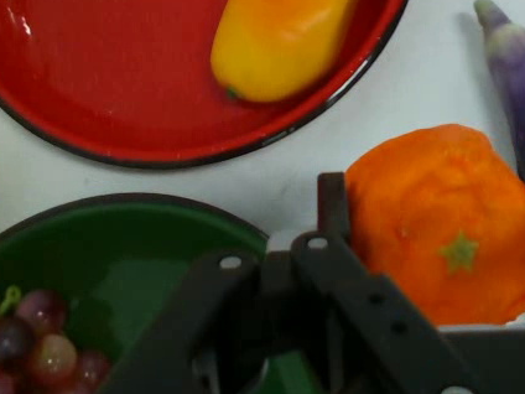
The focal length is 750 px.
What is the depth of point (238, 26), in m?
0.342
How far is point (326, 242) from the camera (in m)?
0.142
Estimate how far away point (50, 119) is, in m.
0.357
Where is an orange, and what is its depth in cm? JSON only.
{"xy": [450, 222], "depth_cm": 17.1}
